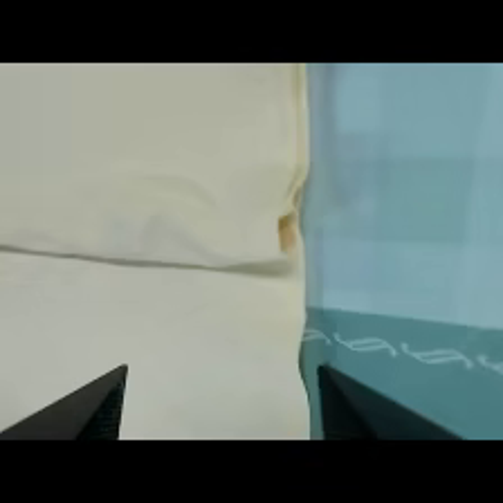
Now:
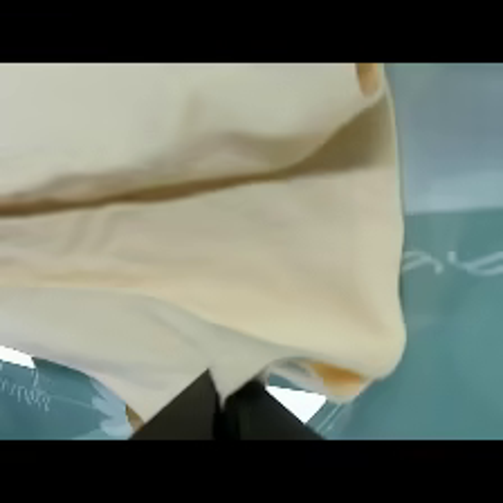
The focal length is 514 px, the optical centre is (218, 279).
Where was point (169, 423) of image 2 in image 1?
on the gripper
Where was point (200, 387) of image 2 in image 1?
on the gripper
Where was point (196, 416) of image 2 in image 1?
on the gripper
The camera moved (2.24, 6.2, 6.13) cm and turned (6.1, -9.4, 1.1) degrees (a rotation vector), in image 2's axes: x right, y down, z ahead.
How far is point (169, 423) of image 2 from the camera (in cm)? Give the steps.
Match in image 1: it moves with the camera, so can't triangulate
Depth by eye ≈ 14.0 cm
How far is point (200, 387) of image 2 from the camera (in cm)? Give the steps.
Match in image 1: it moves with the camera, so can't triangulate
Depth by eye ≈ 16.9 cm
